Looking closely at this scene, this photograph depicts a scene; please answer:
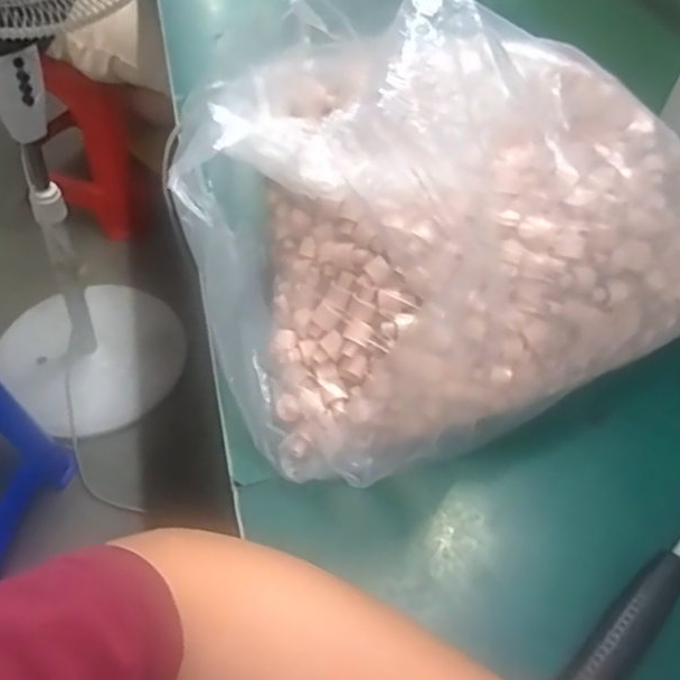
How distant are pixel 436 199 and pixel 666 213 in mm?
128

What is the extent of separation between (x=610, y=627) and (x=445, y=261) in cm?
20.2

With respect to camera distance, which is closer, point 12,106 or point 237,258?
point 237,258

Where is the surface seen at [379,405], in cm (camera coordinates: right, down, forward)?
(2.3, 3.7, 36.9)

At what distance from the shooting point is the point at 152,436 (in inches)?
48.01

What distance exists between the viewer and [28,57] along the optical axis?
810 mm

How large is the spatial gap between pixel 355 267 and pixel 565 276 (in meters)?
0.117

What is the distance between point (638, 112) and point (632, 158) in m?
0.038

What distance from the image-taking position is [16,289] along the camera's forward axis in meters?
1.507

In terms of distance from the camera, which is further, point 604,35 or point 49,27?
point 604,35

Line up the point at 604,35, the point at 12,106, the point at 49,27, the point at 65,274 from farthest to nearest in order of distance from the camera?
the point at 604,35 → the point at 65,274 → the point at 12,106 → the point at 49,27

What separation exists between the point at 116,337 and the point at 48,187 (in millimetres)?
410

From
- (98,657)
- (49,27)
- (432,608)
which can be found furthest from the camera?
(49,27)

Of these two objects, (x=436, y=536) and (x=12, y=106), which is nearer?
(x=436, y=536)

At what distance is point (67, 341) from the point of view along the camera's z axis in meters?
1.329

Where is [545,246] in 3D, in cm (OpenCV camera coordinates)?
(11.0, -5.0, 34.5)

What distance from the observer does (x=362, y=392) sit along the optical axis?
0.375 meters

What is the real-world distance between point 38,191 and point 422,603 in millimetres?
898

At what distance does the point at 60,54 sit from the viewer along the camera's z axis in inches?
48.28

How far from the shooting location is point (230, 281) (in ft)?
1.347

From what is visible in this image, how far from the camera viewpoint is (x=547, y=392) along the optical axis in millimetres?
384

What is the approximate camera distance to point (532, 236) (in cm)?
34.5

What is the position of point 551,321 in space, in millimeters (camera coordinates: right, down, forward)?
(117, -11, 358)
